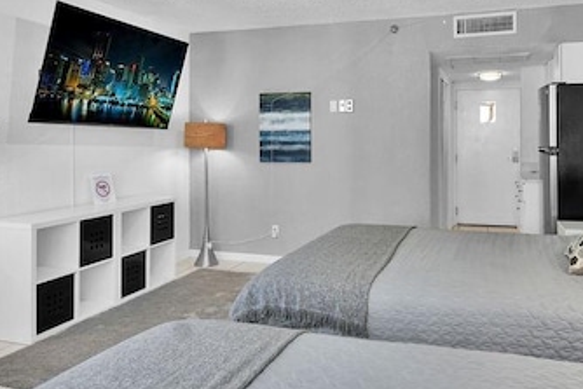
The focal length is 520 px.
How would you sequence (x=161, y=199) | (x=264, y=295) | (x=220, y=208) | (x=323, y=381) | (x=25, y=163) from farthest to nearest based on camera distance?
(x=220, y=208), (x=161, y=199), (x=25, y=163), (x=264, y=295), (x=323, y=381)

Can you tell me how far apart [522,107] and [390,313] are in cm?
546

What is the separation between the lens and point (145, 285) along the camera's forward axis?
4789 mm

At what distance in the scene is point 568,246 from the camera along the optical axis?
112 inches

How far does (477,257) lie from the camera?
2858mm

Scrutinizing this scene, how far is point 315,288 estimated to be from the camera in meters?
2.48

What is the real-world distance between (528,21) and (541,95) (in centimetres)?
69

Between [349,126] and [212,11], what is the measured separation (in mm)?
1747

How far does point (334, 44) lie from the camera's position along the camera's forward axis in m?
5.13

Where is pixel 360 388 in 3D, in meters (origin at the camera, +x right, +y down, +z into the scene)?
(0.19, 0.50, 1.44)

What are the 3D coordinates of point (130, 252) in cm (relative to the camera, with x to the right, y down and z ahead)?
(-135, 46, 460)

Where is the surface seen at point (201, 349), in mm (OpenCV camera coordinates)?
(-263, 454, 1654)

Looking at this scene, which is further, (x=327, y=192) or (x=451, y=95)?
(x=451, y=95)

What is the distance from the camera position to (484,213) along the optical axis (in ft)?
25.3

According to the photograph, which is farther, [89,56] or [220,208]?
[220,208]

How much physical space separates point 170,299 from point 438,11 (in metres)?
3.49

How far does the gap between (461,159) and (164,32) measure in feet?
15.6

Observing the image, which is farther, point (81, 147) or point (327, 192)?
point (327, 192)

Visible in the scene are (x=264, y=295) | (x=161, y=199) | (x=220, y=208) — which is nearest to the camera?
(x=264, y=295)

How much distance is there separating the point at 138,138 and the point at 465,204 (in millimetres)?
4989

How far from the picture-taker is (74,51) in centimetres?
390

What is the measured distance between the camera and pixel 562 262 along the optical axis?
2.71m

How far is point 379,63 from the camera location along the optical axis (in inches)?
197
